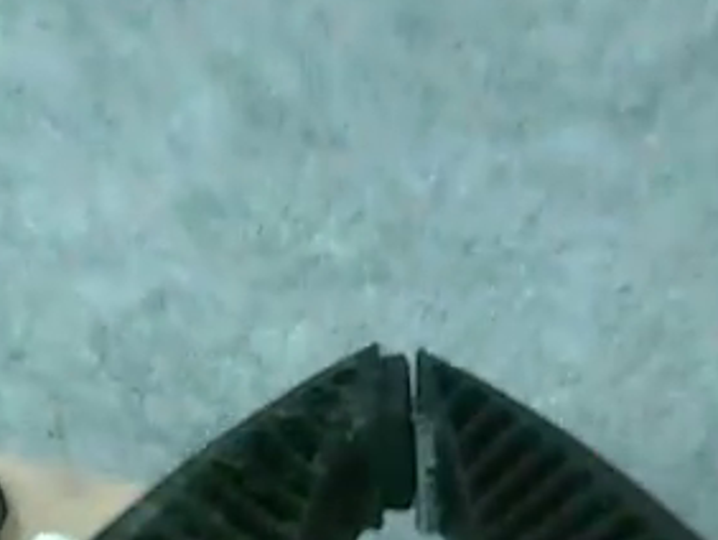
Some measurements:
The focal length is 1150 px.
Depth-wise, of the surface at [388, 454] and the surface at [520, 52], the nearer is the surface at [388, 454].
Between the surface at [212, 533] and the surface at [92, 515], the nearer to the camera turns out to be the surface at [212, 533].
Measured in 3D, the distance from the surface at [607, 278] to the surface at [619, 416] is 30 millimeters.
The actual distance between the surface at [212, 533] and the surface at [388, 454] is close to 28 millimeters.
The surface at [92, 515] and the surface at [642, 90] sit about 136 millimeters from each other.
